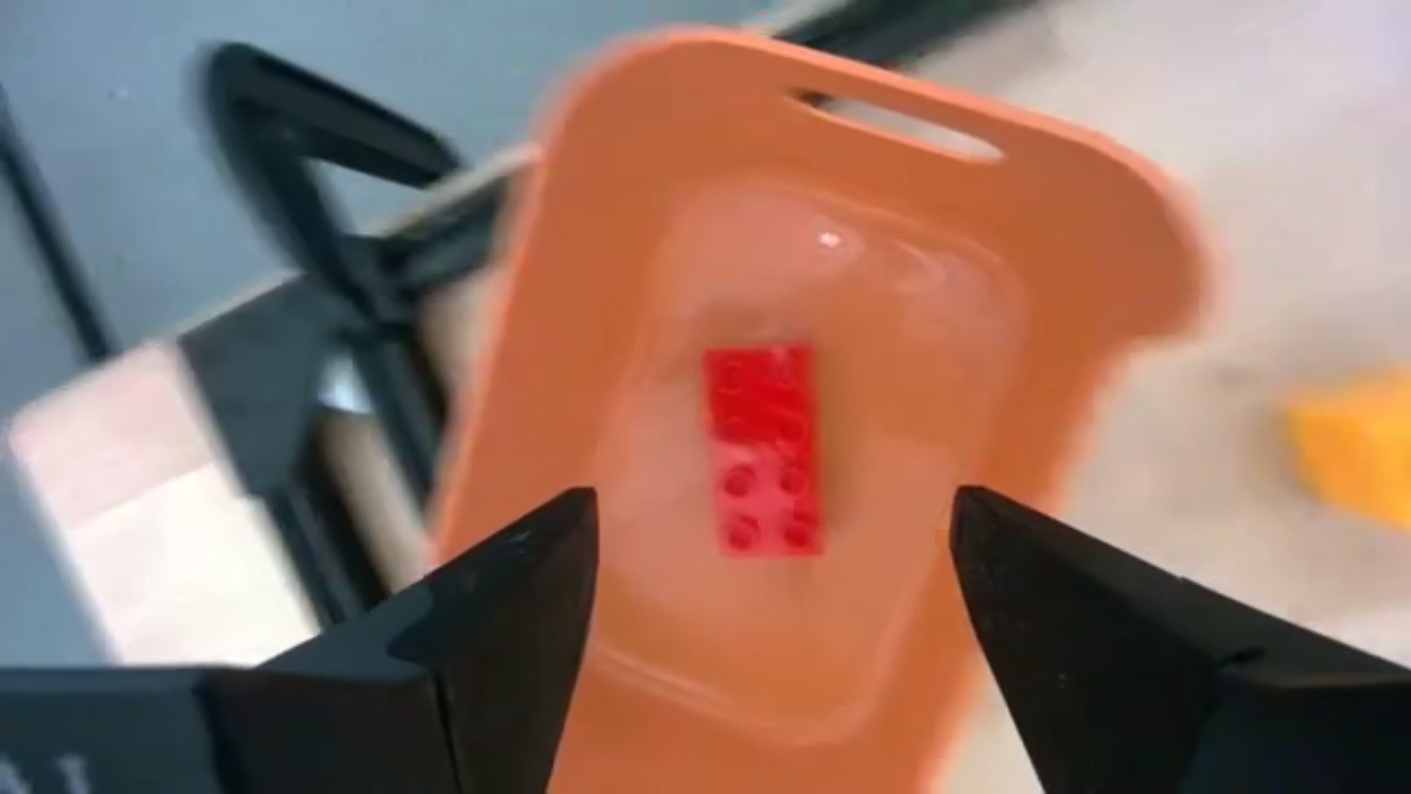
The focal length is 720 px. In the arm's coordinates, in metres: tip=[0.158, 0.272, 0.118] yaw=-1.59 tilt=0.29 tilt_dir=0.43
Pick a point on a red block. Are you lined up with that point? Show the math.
Red block: at (768, 448)
Going straight down, the gripper lands at: (791, 442)
Gap right in the picture ~ -0.007 m
Gap up in the picture ~ -0.002 m
Picture right, in the arm's axes = (cos(yaw), sin(yaw)) = (cos(-1.59), sin(-1.59)) = (-0.019, -1.000)
Picture up, in the arm's axes = (-sin(yaw), cos(yaw)) = (1.000, -0.019)
Move = gap right * picture right + gap up * picture up = -0.007 * (-0.019, -1.000) + (-0.002) * (1.000, -0.019) = (-0.002, 0.007) m
Target = tip + move = (0.158, 0.272) + (-0.002, 0.007) = (0.156, 0.279) m
Length of the move = sqrt((-0.002)**2 + 0.007**2) = 0.007 m
Lined up (within 0.02 m)? 0.007 < 0.02, so yes
